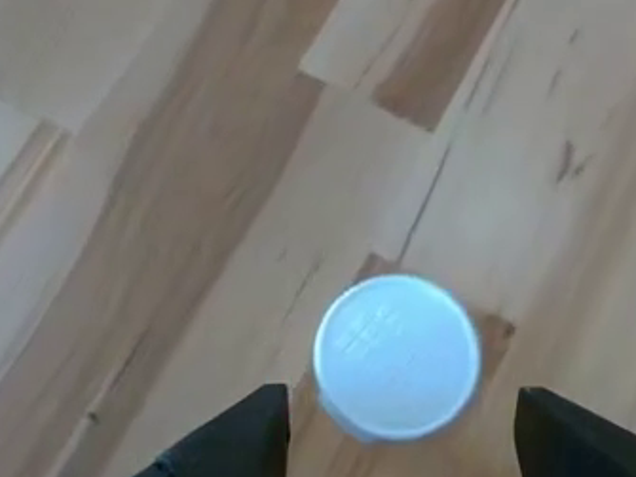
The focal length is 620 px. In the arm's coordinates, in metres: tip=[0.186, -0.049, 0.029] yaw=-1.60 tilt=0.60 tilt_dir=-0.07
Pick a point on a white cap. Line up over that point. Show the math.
White cap: pixel (397, 343)
Spot straight below the gripper: (413, 416)
Error right in the image: about -0.004 m
Error up in the image: about 0.010 m
Image right, in the arm's axes = (cos(yaw), sin(yaw)) = (cos(-1.60), sin(-1.60)) = (-0.029, -1.000)
Image up, in the arm's axes = (-sin(yaw), cos(yaw)) = (1.000, -0.029)
Move = error right * image right + error up * image up = -0.004 * (-0.029, -1.000) + 0.010 * (1.000, -0.029) = (0.010, 0.004) m
Target = tip + move = (0.186, -0.049) + (0.010, 0.004) = (0.196, -0.045) m
Distance to move = sqrt(0.010^2 + 0.004^2) = 0.011 m
Lined up before moving (within 0.02 m)? 0.011 < 0.02, so yes
